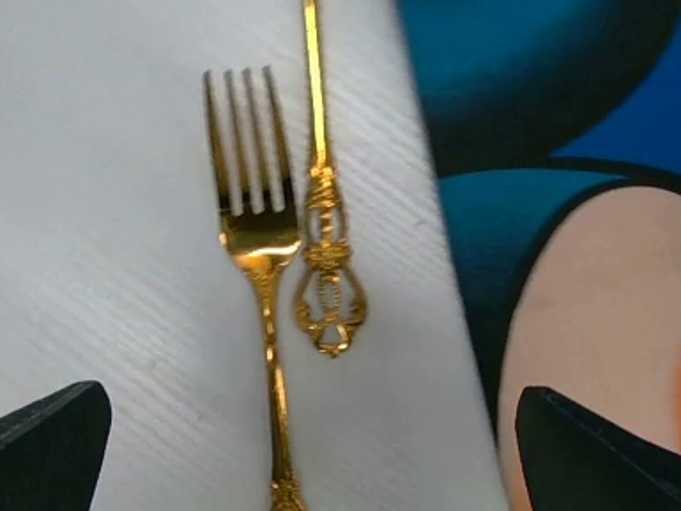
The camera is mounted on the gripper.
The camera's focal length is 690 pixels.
[request] Checking: how far is the spot at pixel (427, 375) from my camera right now? Roughly is fine.
[reply] 238 mm or so.
[request] Can you tell how far the spot at pixel (363, 361) is from the camera? Roughly is fine.
[reply] Approximately 237 mm.
[request] Estimate the camera's range to the spot at pixel (476, 36). Roughly is fine.
[reply] 232 mm.
